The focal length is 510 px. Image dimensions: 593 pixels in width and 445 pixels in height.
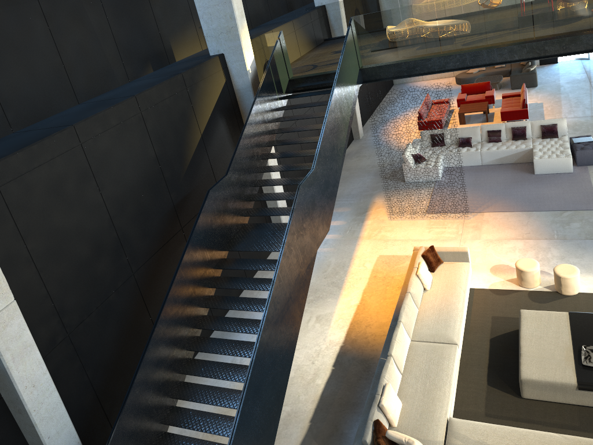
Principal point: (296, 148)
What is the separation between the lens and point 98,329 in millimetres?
7478

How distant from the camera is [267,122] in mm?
10796

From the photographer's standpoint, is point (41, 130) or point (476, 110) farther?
point (476, 110)

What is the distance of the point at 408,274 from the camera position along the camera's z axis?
9229mm

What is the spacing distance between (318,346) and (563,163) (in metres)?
7.74

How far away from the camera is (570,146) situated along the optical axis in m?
13.3

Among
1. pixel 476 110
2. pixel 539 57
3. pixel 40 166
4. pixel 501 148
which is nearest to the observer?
pixel 40 166

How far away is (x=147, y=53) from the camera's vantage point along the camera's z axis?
426 inches

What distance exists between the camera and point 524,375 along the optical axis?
22.6ft

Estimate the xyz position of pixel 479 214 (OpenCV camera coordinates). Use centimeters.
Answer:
(422, 152, 1173)

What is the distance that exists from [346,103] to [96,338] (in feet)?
19.9

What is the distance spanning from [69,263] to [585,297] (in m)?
8.19

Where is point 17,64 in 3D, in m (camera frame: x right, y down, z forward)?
(-4.44, -1.33, 8.07)

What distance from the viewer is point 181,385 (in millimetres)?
7701

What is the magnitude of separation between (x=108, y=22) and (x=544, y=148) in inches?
427

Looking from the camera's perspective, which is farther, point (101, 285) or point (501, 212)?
point (501, 212)

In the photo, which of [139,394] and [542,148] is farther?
[542,148]

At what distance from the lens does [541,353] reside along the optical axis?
23.6 feet

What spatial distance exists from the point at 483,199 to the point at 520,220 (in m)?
1.31

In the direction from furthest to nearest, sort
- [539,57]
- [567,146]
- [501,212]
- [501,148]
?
1. [501,148]
2. [567,146]
3. [501,212]
4. [539,57]

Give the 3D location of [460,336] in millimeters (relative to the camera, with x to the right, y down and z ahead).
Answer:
(2556, 2938, 7940)

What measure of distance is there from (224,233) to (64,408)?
11.7 ft

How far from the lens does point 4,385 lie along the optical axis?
5.98 m
